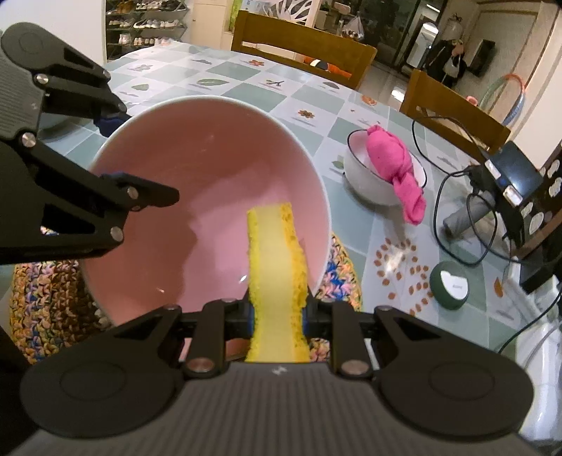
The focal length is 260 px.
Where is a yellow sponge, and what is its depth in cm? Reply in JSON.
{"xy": [278, 262], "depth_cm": 11.1}
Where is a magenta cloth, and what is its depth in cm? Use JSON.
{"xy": [391, 159], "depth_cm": 25.6}
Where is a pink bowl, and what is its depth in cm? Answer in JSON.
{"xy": [229, 159], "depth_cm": 15.9}
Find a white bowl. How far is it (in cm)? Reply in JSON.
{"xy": [369, 186], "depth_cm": 28.4}
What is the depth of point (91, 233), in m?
0.090
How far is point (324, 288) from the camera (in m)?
0.231
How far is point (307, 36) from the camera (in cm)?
59.7
